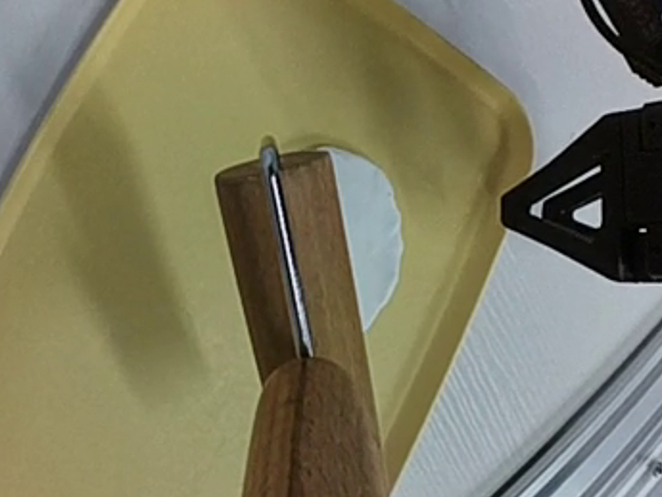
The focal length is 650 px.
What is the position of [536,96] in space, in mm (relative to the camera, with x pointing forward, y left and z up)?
(362, -120, 89)

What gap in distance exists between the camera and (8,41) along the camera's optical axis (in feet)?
0.800

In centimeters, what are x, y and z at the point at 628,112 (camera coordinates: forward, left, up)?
(22.8, -11.3, 5.2)

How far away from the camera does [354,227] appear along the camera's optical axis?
1.000 ft

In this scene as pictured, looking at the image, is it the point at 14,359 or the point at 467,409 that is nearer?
the point at 14,359

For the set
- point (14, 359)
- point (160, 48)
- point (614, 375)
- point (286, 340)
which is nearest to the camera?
point (286, 340)

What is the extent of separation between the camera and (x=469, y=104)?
34.0cm

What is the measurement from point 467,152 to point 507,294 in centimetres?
8.2

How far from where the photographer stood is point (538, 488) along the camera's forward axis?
13.92 inches

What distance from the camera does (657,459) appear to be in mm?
397

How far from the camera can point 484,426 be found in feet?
1.145

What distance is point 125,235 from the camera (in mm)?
266

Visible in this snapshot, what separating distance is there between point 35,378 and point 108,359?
0.107ft

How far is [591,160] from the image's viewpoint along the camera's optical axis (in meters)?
0.248

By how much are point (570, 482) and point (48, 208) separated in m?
0.329

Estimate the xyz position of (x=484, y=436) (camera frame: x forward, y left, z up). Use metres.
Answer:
(0.349, -0.086, -0.105)

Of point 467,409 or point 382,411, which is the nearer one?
point 382,411

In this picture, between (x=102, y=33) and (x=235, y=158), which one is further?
(x=235, y=158)

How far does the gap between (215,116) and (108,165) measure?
53 mm

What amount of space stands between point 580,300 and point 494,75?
0.145m

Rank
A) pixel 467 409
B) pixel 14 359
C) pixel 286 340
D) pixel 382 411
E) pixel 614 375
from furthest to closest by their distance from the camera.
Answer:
pixel 614 375 → pixel 467 409 → pixel 382 411 → pixel 14 359 → pixel 286 340

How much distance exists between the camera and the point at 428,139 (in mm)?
329

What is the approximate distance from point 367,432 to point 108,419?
0.594 ft
